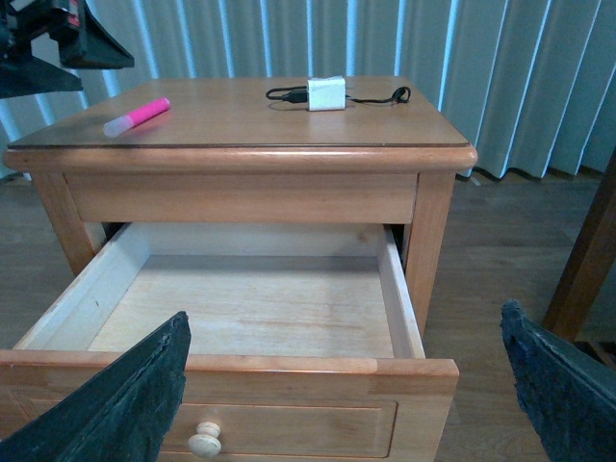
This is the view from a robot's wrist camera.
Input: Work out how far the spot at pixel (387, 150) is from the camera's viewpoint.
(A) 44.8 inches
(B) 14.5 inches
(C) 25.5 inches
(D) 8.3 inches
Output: (B) 14.5 inches
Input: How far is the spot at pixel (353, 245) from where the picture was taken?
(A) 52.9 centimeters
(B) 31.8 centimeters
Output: (A) 52.9 centimeters
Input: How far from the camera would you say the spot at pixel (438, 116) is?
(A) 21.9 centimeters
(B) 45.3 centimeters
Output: (B) 45.3 centimeters
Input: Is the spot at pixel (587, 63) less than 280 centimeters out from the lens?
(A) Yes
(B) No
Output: (A) Yes
